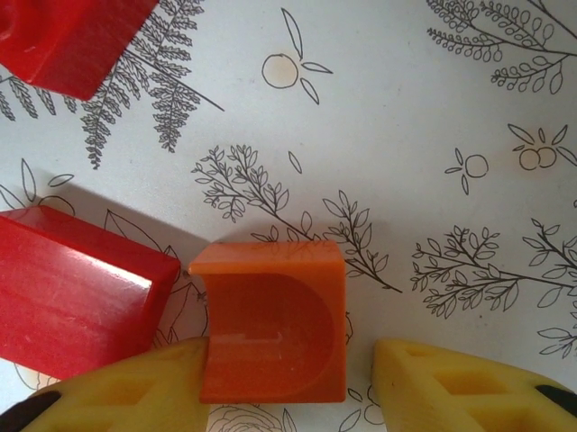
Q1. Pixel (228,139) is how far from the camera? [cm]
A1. about 8.5cm

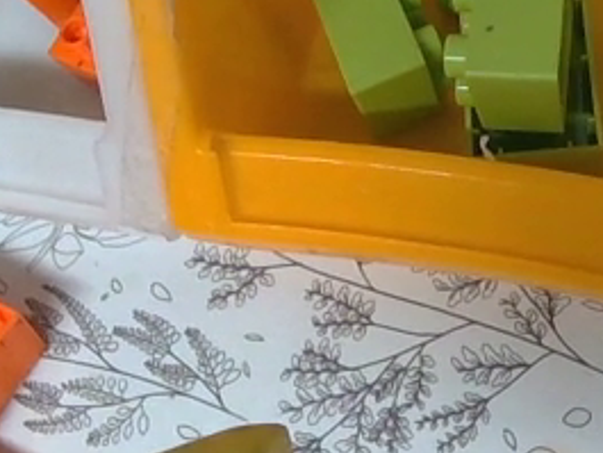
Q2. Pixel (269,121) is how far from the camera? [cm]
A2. about 22.7cm

